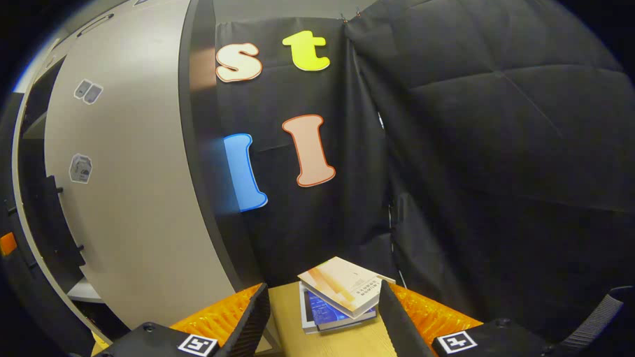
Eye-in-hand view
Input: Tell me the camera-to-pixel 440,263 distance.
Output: 0.73m
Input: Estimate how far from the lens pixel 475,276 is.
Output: 0.55m
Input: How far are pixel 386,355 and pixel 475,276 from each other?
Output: 0.44m
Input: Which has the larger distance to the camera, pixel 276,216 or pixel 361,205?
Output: pixel 361,205
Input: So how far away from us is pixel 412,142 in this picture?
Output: 0.76m
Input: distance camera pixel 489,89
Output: 0.41m
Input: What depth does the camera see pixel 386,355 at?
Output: 0.35m
